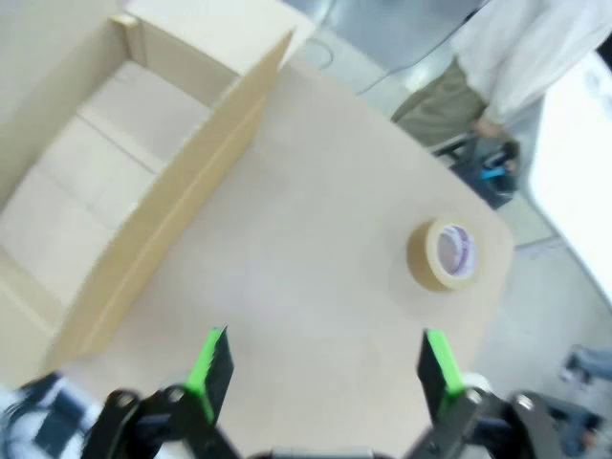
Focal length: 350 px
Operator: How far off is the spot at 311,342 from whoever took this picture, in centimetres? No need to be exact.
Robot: approximately 44 centimetres
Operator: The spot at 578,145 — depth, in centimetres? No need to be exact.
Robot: approximately 75 centimetres
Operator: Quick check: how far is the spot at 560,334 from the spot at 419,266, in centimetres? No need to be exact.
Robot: approximately 203 centimetres
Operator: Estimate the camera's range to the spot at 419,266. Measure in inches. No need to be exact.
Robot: approximately 19 inches
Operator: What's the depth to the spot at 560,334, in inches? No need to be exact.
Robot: approximately 68 inches
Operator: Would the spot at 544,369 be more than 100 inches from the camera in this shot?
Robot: no
